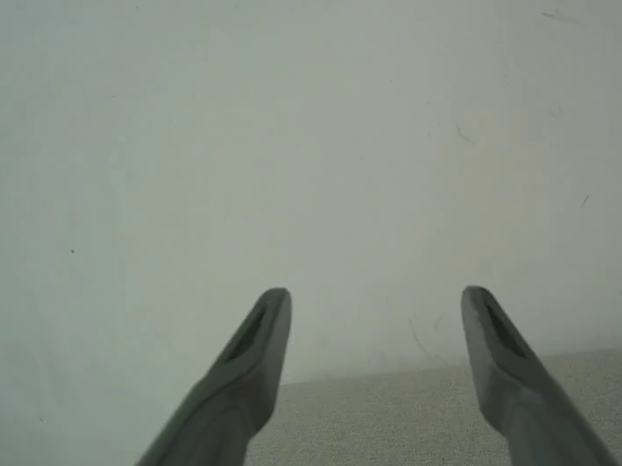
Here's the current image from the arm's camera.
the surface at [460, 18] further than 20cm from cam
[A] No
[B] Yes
[B] Yes
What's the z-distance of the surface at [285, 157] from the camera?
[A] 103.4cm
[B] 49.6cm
[B] 49.6cm
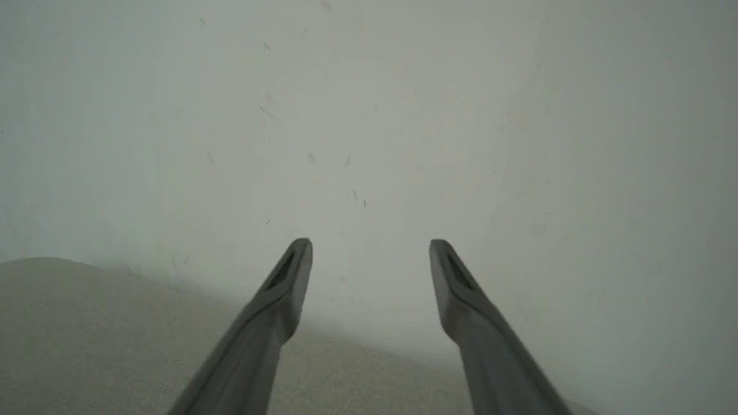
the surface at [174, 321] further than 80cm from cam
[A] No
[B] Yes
[A] No
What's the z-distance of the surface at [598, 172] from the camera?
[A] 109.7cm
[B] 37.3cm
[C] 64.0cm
[B] 37.3cm
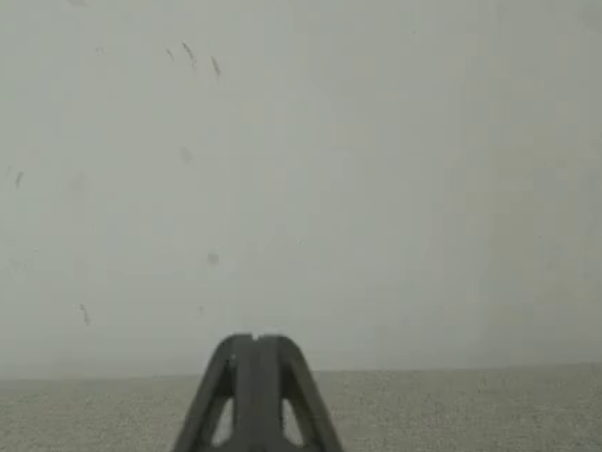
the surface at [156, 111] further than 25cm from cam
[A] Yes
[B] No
[A] Yes
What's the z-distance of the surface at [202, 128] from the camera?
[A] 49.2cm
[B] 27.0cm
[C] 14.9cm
[A] 49.2cm
